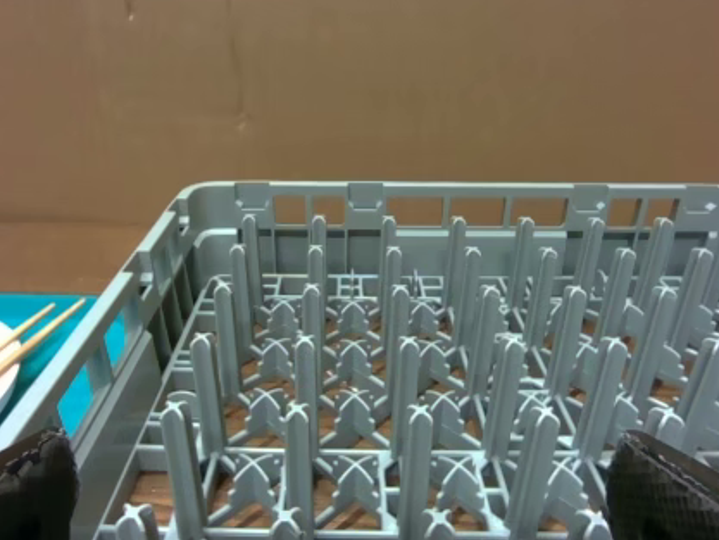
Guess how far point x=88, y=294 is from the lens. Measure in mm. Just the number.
496

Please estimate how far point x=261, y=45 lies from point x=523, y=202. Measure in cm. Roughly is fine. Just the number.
30

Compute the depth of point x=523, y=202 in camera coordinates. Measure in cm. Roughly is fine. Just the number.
55

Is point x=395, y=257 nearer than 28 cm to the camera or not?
no

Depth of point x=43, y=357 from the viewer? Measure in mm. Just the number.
383

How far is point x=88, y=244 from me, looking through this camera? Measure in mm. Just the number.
589

